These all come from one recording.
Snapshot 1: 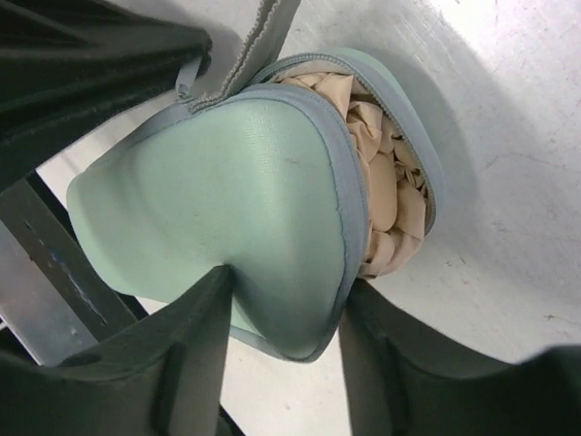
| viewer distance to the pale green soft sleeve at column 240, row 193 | 0.12 m. |
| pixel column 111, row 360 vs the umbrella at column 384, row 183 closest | Pixel column 111, row 360. |
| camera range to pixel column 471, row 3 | 0.12 m. |
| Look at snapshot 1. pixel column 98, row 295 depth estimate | 0.42 m. |
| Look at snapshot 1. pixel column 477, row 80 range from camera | 0.13 m. |
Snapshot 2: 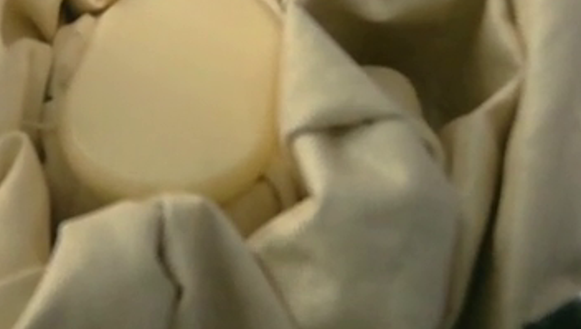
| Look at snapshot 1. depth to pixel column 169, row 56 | 0.16 m. |
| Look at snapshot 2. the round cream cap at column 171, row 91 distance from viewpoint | 0.08 m. |
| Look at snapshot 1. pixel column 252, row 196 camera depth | 0.12 m. |
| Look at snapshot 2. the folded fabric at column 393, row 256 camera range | 0.07 m. |
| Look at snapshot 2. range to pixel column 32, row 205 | 0.07 m. |
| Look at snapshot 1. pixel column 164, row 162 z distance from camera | 0.15 m. |
